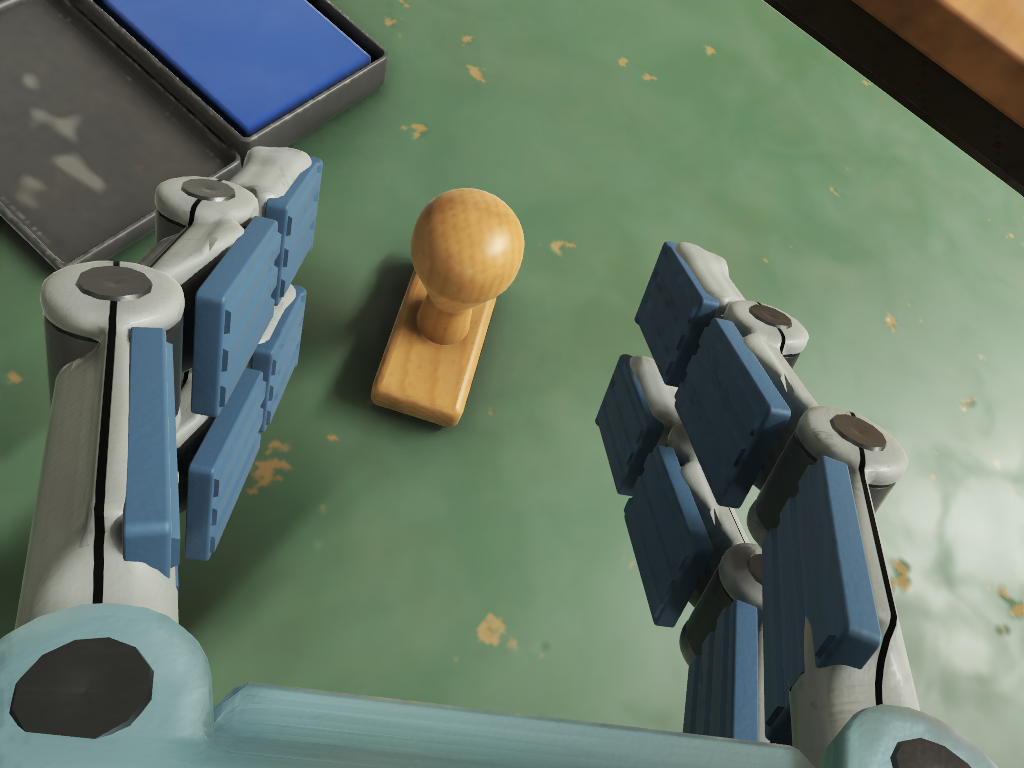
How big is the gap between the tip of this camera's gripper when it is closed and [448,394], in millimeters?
94

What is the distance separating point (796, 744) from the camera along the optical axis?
7.2 centimetres

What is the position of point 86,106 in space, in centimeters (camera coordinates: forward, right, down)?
(26.8, -15.1, -9.8)

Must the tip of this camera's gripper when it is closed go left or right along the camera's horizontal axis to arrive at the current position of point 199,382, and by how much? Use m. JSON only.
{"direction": "left", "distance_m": 0.034}

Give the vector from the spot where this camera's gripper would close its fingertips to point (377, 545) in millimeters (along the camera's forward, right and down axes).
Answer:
(85, -34, 58)

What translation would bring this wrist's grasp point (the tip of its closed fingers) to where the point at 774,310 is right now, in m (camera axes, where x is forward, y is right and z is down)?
(-0.014, 0.054, -0.005)

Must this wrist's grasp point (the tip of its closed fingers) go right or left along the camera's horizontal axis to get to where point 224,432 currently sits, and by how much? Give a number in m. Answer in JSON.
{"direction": "left", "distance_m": 0.036}

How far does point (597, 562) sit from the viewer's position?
0.248 meters

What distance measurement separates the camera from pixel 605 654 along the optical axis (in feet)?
0.775

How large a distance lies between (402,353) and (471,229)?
2.37 inches

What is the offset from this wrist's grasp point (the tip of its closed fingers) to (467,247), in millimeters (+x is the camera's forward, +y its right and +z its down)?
(48, -4, -28)

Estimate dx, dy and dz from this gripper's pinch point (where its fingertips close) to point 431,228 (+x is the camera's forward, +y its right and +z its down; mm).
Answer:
(50, -14, -33)

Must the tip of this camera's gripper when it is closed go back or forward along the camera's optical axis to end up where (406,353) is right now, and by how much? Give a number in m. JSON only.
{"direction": "forward", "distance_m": 0.094}

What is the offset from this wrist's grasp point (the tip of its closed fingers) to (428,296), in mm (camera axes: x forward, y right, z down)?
(86, -19, -19)

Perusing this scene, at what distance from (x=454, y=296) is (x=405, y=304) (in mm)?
48

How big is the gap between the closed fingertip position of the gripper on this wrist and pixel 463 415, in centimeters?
11.1

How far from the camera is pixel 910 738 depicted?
0.061 meters

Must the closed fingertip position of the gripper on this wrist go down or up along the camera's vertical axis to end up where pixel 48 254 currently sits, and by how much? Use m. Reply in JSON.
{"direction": "up", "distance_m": 0.033}

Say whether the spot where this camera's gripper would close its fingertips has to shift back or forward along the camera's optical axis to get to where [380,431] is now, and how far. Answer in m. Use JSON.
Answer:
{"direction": "forward", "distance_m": 0.100}
